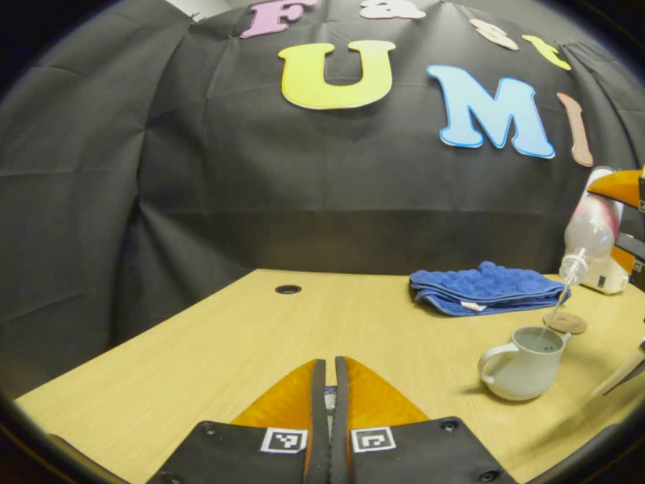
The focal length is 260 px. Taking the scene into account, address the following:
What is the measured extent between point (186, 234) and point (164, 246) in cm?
9.0

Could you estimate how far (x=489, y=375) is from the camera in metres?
0.172

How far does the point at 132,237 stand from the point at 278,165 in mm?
538

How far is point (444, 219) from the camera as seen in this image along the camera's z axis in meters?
0.569

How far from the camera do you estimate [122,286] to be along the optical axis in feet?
1.999

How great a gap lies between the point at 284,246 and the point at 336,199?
19.4cm

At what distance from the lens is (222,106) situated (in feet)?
1.940

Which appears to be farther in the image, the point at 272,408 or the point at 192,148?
the point at 192,148

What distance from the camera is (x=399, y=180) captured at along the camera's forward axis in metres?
0.575

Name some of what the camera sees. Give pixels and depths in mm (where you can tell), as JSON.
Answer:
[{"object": "small white box", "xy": [602, 278]}, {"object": "folded blue towel", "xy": [485, 286], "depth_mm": 422}, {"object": "white teapot", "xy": [524, 364], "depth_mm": 143}, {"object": "round wooden coaster", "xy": [565, 322]}, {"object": "bottle", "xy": [587, 235]}, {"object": "lid", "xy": [328, 397]}]

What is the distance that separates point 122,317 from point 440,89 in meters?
1.247

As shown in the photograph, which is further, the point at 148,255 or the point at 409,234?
the point at 148,255

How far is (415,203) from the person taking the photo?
577 millimetres

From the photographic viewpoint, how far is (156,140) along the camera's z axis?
62.1 cm

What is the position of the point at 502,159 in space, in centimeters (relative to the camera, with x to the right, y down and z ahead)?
(47.8, -25.4, 51.4)

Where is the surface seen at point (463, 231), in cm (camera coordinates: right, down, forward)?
(35.4, -3.3, 56.4)

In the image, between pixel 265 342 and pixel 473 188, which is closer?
pixel 265 342

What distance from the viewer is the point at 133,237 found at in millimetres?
646
